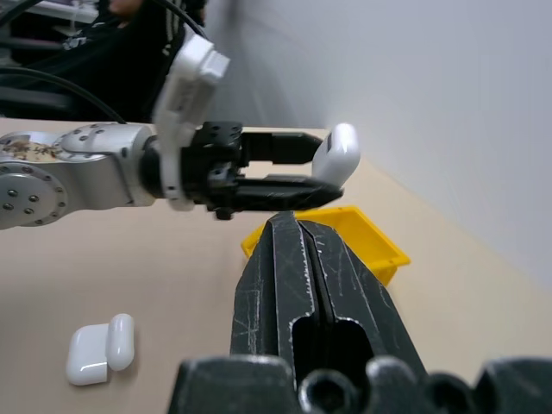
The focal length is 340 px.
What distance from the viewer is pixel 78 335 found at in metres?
0.289

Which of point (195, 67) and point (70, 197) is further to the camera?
point (70, 197)

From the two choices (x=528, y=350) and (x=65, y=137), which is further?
(x=528, y=350)

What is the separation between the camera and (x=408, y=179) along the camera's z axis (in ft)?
2.495

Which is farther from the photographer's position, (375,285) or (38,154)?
(38,154)

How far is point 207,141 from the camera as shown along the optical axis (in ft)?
0.803

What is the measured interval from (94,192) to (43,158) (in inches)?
1.58

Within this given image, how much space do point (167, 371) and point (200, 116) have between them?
0.739ft

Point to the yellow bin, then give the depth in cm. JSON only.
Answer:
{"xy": [371, 240], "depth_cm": 45.7}

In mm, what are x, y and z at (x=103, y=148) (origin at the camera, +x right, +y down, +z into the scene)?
(-122, -41, 245)

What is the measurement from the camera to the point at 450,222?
68.6cm

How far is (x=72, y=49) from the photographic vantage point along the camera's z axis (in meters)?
1.001

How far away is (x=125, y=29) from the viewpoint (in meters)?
0.989

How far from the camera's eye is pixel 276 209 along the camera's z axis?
24.7 cm

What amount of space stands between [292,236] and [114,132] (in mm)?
227

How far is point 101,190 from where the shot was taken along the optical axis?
0.257 metres

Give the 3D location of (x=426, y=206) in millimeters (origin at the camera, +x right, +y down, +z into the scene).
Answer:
(329, 3, 724)

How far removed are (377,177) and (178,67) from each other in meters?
0.667
